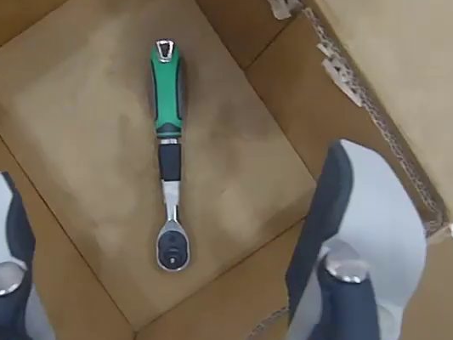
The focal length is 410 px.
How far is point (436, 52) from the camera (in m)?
0.223
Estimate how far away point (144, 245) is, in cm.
37.8
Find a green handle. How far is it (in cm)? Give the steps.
Position in the image: (167, 64)
Opposite edges: (165, 40), (171, 137)
Apparent size = √((171 - 165)² + (137 - 40)²) = 97 px
Physical size ≈ 8.3 cm
Depth = focal length × physical size / apparent size = 410 × 8.3 / 97 = 35.1 cm
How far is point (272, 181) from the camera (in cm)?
38.4
